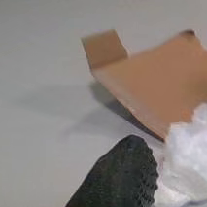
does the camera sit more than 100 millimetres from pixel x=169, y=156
yes
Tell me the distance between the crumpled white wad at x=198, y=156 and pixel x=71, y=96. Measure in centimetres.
About 18.2 centimetres, straight-line.
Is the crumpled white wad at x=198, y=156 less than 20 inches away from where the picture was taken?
yes
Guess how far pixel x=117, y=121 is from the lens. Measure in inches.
Approximately 13.7 inches.
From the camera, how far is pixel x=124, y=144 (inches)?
The camera is 3.8 inches from pixel x=124, y=144.
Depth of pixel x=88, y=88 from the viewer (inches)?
Close to 15.7 inches.
